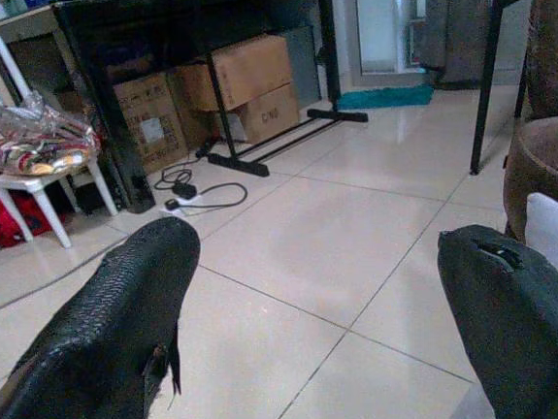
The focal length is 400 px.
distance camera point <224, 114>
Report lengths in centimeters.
roughly 153.6 centimeters
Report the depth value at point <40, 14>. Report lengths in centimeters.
roughly 116.4 centimeters
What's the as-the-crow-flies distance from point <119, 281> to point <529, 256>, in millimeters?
roughly 74 millimeters
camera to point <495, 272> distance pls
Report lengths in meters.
roughly 0.075 meters
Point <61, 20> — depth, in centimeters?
roughly 114.0 centimeters
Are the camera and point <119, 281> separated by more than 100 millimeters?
no
